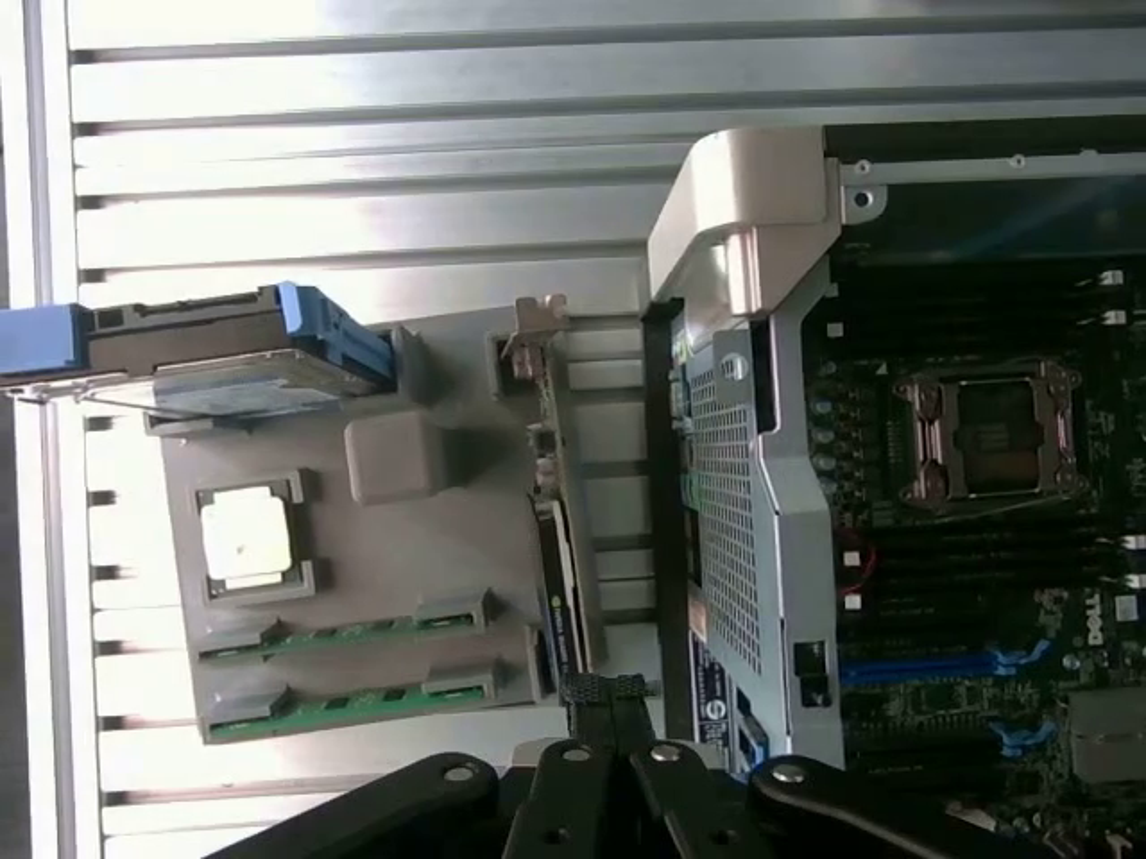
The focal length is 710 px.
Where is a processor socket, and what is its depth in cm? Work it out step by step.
Pixel: (992, 425)
Endpoints: (914, 442), (1070, 427)
Apparent span = √((1070 - 914)² + (442 - 427)²) = 157 px
Real span ≈ 8.4 cm
Depth = focal length × real span / apparent span = 710 × 8.4 / 157 = 38.0 cm
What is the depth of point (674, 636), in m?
0.364
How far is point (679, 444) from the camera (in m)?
0.361
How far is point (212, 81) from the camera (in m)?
0.382
